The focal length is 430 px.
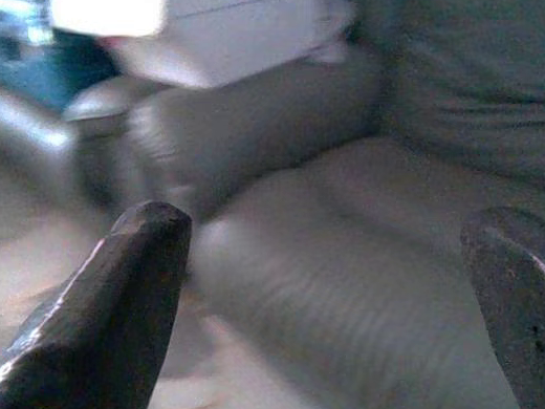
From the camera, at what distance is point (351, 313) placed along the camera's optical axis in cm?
55.5

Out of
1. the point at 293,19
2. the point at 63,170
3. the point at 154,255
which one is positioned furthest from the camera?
the point at 63,170

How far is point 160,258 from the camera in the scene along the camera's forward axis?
0.08 meters

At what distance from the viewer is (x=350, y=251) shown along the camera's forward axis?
627mm

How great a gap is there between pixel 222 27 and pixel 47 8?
0.51m

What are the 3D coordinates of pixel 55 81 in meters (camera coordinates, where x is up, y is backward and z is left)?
(0.301, -1.084, 0.529)

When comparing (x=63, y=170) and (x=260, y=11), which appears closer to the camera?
(x=260, y=11)

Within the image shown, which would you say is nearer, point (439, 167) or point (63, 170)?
point (439, 167)

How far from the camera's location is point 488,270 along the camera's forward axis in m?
0.09

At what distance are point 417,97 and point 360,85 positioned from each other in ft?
0.42

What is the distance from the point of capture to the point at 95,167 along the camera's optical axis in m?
1.06

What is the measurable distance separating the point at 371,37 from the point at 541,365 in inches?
41.87

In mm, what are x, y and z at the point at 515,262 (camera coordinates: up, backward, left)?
(-11, -75, -44)

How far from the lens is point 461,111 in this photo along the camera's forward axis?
2.731 feet

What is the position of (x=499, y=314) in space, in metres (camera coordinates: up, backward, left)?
(-0.022, -0.082, -0.045)

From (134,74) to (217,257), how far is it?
0.50 meters

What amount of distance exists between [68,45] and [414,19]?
0.77 metres

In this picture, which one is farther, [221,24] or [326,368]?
[221,24]

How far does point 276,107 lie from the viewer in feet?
2.74

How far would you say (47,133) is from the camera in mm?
1211

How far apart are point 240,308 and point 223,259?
0.09 m

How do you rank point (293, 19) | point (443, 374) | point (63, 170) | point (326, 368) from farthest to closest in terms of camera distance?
1. point (63, 170)
2. point (293, 19)
3. point (326, 368)
4. point (443, 374)

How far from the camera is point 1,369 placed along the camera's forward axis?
0.189ft
